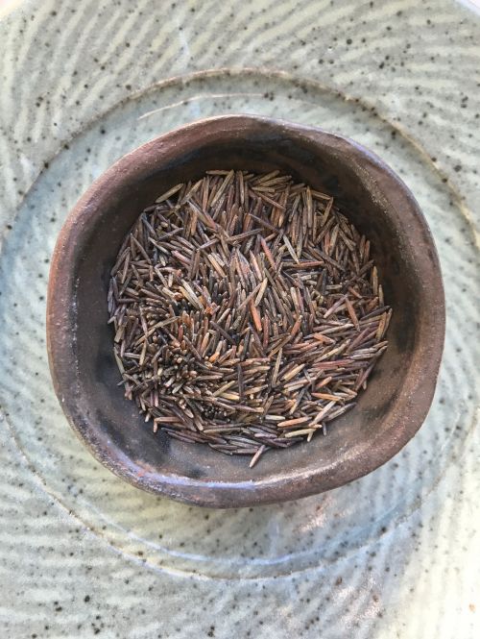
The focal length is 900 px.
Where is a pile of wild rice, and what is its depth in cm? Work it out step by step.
Position in the image: (244, 312)
Endpoints: (229, 171), (258, 456)
Span in the image = √((258 - 229)² + (456 - 171)²) = 286 px
True span ≈ 10.2 cm
Depth = focal length · true span / span in the image = 900 · 10.2 / 286 = 32.1 cm
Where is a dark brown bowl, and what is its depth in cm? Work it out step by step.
Position in the image: (93, 334)
Endpoints: (50, 360), (439, 268)
Span in the image = √((439 - 50)² + (360 - 268)²) = 400 px
True span ≈ 13.4 cm
Depth = focal length · true span / span in the image = 900 · 13.4 / 400 = 30.1 cm
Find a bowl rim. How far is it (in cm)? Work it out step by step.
Position in the image: (279, 480)
Endpoints: (49, 299), (441, 351)
Span in the image = √((441 - 49)² + (351 - 299)²) = 395 px
True span ≈ 13.0 cm
Depth = focal length · true span / span in the image = 900 · 13.0 / 395 = 29.6 cm
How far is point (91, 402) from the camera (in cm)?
30.3
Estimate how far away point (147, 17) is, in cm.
32.9
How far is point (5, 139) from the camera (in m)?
0.33
